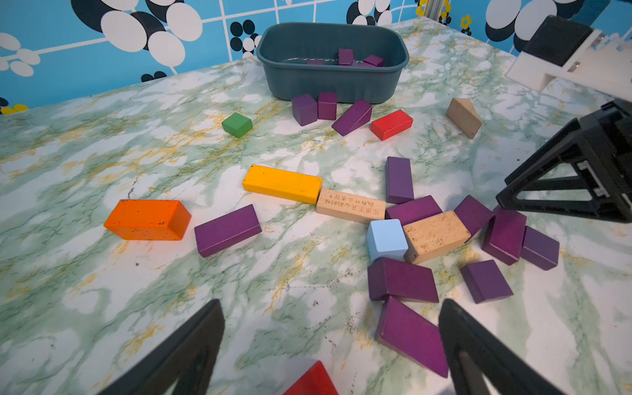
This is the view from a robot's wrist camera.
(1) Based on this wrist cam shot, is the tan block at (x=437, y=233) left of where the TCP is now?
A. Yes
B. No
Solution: B.
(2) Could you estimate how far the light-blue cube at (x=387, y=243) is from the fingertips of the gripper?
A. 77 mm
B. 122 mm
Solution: B.
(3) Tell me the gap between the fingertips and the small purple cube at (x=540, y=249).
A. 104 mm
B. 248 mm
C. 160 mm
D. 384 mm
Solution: B.
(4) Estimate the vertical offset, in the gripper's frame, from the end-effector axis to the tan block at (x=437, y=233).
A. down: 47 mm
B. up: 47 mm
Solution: A.
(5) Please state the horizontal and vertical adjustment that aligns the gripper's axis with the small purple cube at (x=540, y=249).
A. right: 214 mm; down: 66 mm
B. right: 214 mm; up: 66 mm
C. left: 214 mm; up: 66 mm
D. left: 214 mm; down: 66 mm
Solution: A.
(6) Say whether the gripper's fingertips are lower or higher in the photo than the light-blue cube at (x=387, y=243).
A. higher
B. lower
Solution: B.
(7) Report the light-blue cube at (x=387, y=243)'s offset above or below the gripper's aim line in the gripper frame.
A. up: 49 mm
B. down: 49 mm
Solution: B.
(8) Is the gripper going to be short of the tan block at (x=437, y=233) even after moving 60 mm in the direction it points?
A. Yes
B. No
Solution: A.
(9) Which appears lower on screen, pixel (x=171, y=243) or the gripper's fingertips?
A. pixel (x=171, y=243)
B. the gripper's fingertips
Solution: B.
